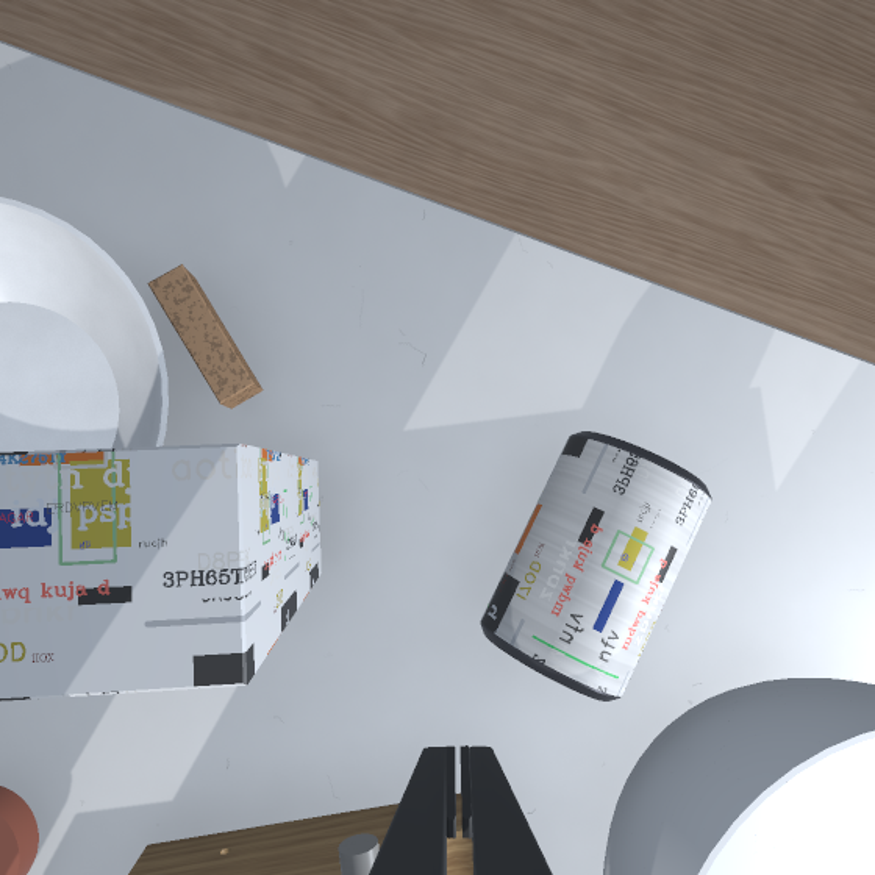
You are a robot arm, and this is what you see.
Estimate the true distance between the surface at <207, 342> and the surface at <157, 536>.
8 inches
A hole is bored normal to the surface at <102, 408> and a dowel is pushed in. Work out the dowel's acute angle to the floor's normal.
0 degrees
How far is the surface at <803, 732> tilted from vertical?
1 degree
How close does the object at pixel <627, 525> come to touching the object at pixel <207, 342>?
6 inches
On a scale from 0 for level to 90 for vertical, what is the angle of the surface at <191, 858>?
90 degrees
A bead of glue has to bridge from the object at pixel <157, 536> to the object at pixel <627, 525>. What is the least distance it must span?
3 inches
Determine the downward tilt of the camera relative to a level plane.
85 degrees
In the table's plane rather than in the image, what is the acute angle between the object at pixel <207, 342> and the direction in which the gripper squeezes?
60 degrees
